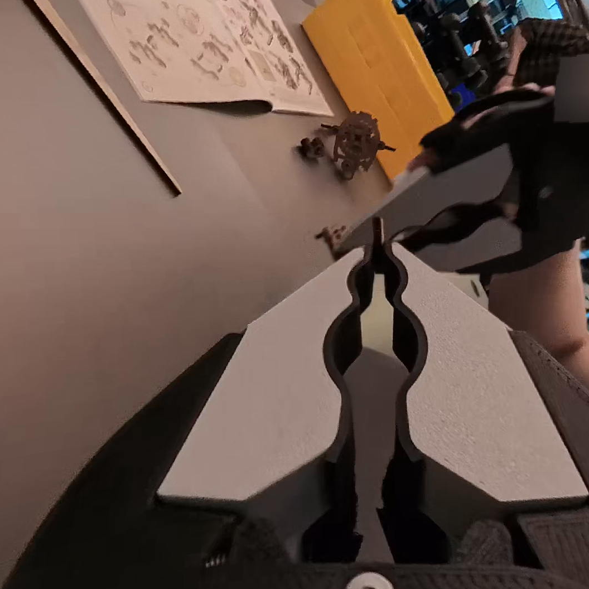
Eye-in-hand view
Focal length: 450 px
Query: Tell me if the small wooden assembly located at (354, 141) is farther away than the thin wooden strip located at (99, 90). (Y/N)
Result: Y
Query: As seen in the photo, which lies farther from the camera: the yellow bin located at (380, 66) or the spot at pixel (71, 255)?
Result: yellow bin located at (380, 66)
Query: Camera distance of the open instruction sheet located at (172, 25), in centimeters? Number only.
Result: 30.2
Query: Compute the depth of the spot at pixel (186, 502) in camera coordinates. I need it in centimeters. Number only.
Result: 6.9
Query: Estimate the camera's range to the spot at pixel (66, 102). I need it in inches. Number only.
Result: 8.6
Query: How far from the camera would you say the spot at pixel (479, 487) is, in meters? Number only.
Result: 0.062
